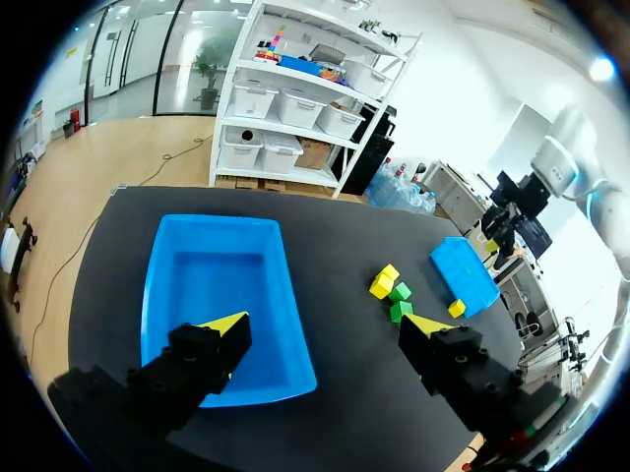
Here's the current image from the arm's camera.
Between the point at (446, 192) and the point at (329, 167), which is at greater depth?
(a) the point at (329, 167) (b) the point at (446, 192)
(b)
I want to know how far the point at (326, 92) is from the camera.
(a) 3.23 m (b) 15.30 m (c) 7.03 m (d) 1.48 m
(d)
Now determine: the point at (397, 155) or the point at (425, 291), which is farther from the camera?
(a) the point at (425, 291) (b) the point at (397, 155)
(b)
